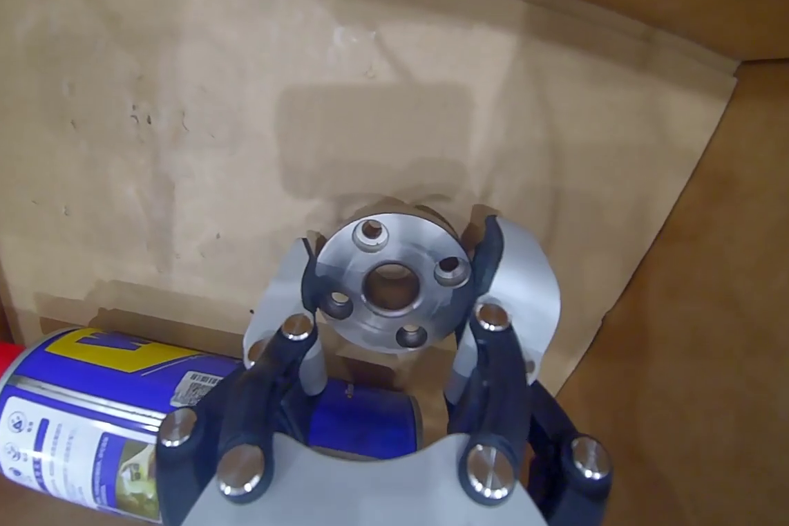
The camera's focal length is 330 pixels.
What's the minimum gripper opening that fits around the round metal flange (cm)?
Around 4.7 cm.
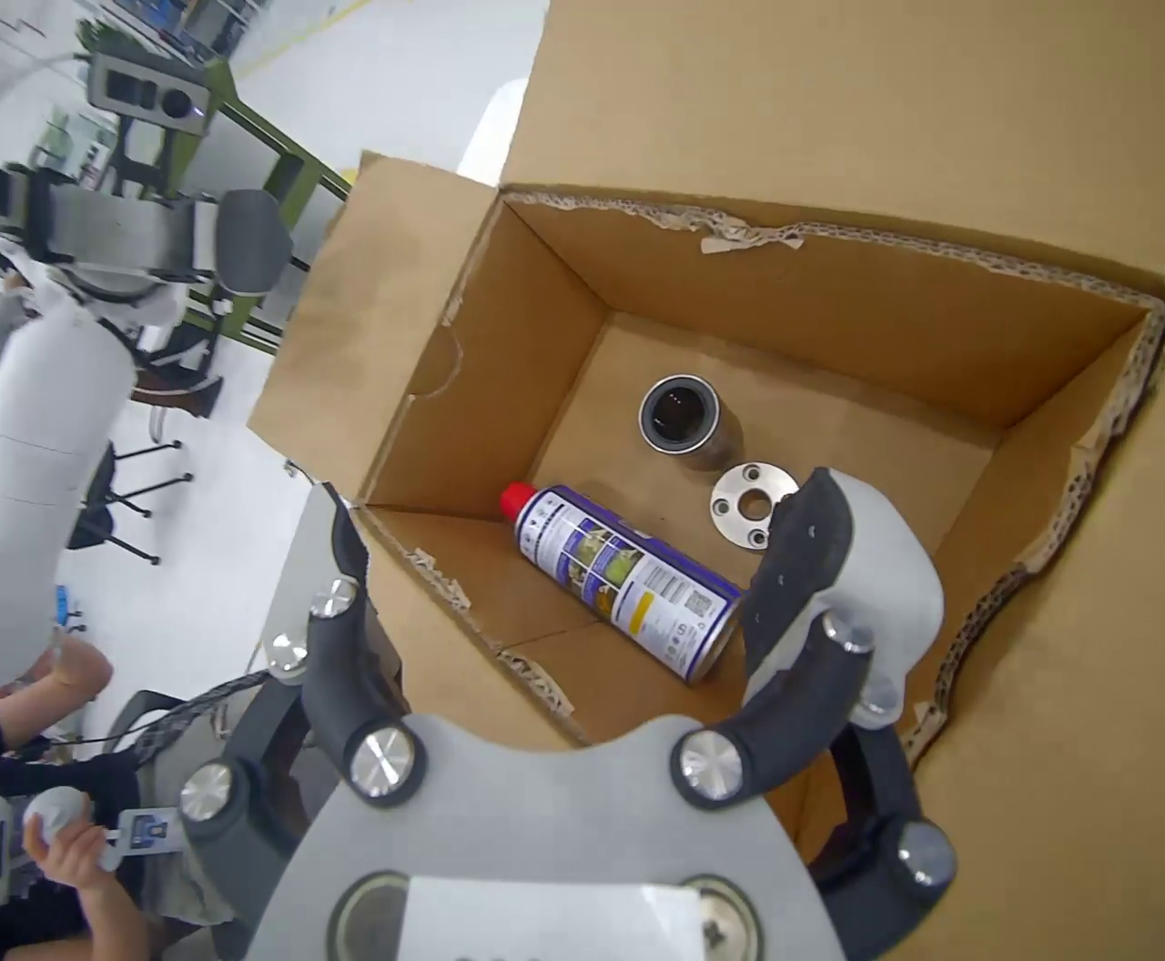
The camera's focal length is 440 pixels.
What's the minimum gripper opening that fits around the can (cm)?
Around 6.0 cm.
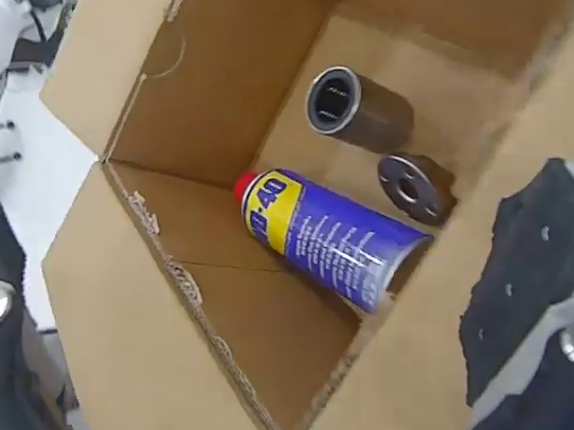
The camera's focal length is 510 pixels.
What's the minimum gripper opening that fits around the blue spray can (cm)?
Around 6.5 cm.
